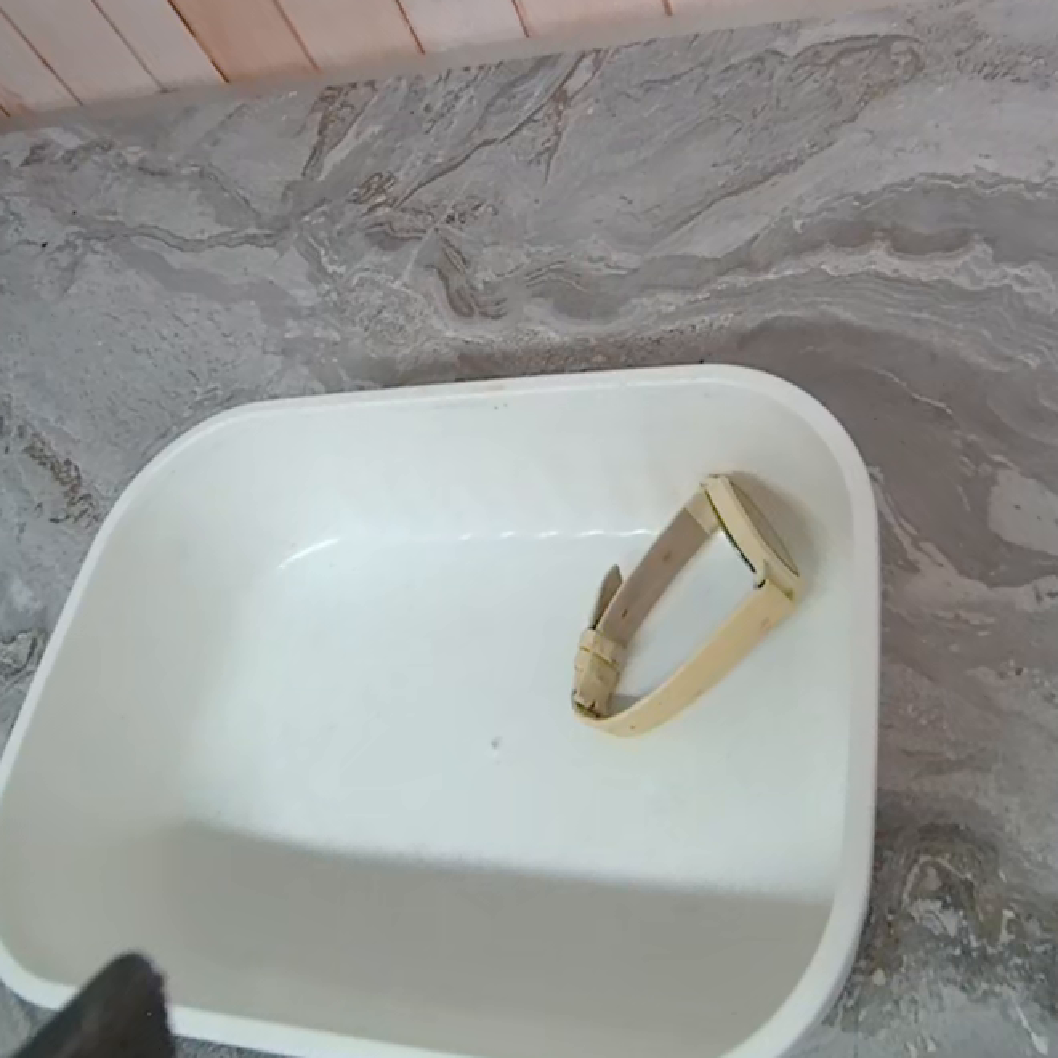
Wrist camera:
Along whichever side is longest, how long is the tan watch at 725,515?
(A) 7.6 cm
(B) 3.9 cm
A
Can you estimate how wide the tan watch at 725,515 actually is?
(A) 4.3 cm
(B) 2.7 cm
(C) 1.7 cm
A
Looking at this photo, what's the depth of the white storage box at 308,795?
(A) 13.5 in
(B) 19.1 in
A
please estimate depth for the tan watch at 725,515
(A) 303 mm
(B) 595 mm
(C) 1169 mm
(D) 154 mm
A
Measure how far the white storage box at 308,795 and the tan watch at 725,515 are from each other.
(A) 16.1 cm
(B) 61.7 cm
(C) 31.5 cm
A
